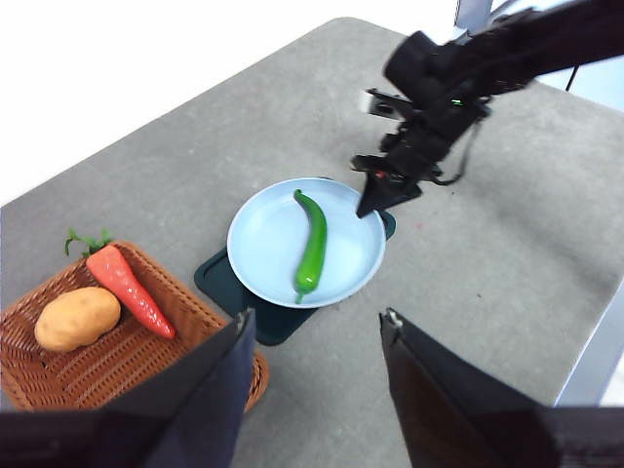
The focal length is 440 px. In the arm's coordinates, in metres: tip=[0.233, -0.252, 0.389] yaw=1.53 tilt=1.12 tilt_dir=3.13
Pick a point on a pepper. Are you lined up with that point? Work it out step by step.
Pepper: at (310, 265)
Where the gripper would land if it went straight down: below the image
Error right in the image ≈ -0.030 m
Error up in the image ≈ 0.291 m
Image right, in the arm's axes = (cos(yaw), sin(yaw)) = (cos(1.53), sin(1.53)) = (0.041, 0.999)
Image up, in the arm's axes = (-sin(yaw), cos(yaw)) = (-0.999, 0.041)
Move = error right × image right + error up × image up = -0.030 × (0.041, 0.999) + 0.291 × (-0.999, 0.041) = (-0.292, -0.018) m
Target = tip + move = (0.233, -0.252) + (-0.292, -0.018) = (-0.059, -0.270) m
Distance to move = √((-0.292)² + (-0.018)²) = 0.293 m
Lined up (within 0.02 m)? 0.293 ≥ 0.02, so no
